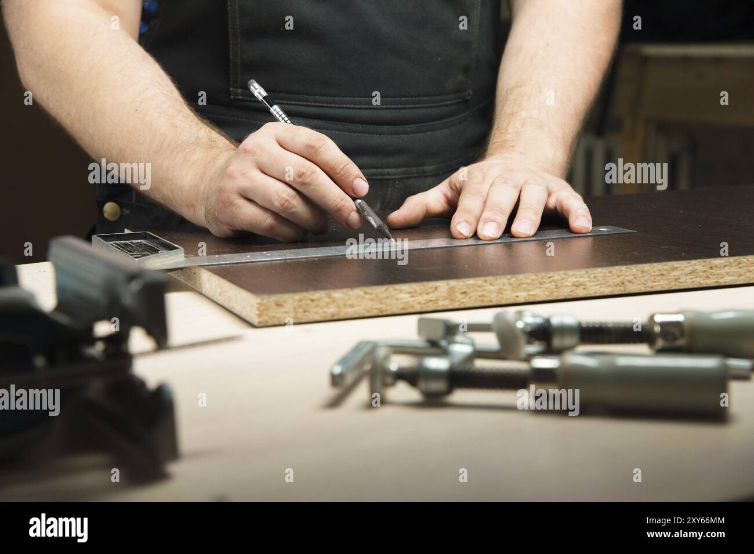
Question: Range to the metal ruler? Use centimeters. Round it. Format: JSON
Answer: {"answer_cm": 68}

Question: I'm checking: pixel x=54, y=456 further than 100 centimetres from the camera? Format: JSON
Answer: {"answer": false}

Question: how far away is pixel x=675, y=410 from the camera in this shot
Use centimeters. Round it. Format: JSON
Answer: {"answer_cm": 48}

